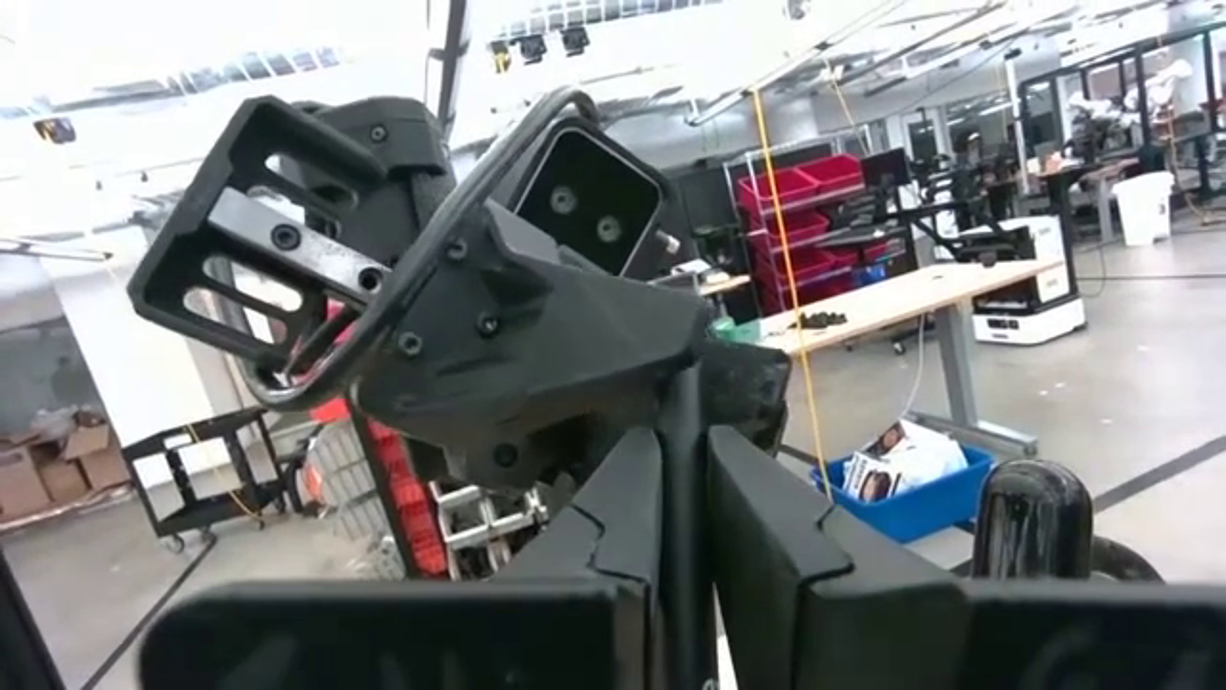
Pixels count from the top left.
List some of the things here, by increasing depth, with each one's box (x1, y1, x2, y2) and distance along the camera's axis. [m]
blue plastic bin: [810, 445, 992, 542]; 2.213 m
black utility cart: [123, 408, 295, 552]; 4.158 m
black monitor: [860, 148, 912, 188]; 4.310 m
cardboard box: [0, 445, 52, 521]; 4.486 m
cardboard box: [36, 458, 88, 504]; 4.549 m
cardboard box: [61, 418, 130, 489]; 4.559 m
red storage bin rack: [797, 153, 864, 196]; 4.866 m
white bucket: [1113, 171, 1174, 247]; 4.885 m
red plastic crate: [738, 167, 820, 217]; 4.945 m
red plastic crate: [751, 209, 831, 249]; 4.986 m

